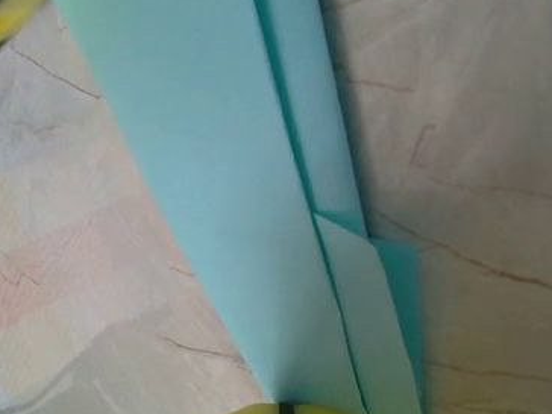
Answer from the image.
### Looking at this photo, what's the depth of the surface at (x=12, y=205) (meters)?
0.157 meters

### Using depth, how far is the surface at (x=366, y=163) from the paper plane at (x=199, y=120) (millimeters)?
25 millimeters

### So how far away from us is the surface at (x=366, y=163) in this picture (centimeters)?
6.4 centimeters

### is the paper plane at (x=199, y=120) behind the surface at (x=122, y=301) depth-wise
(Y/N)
N

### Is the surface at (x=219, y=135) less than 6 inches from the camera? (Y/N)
Y

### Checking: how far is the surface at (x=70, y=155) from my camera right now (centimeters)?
11.8 centimeters

